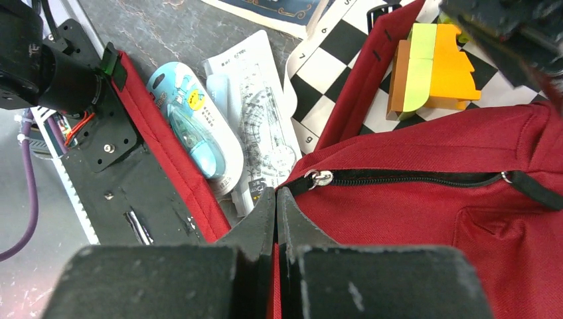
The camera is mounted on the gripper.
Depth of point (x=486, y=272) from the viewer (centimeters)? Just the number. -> 20.3
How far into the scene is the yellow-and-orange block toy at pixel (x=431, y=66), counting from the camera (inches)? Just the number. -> 9.4
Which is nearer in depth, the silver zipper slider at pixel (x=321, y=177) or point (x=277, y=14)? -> silver zipper slider at pixel (x=321, y=177)
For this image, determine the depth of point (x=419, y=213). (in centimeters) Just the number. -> 21.2
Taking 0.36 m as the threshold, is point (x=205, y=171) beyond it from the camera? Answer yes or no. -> no
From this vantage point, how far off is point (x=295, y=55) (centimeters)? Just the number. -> 29.4
